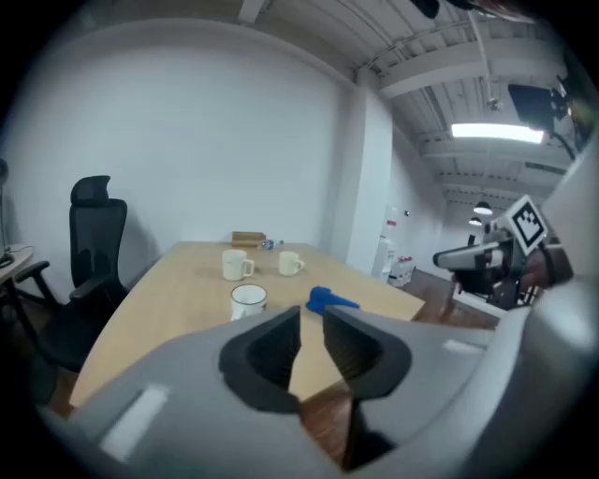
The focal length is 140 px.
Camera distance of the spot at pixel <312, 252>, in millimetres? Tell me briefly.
Roughly 983 millimetres.
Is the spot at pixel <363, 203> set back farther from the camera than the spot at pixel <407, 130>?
No.
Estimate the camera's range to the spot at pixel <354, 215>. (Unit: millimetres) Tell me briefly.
About 1199 millimetres from the camera.
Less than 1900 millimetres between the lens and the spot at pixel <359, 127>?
Yes.
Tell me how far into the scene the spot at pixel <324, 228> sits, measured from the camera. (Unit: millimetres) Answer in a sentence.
I'd say 1352 millimetres.
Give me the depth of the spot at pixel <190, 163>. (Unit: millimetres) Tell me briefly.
Approximately 696 millimetres.
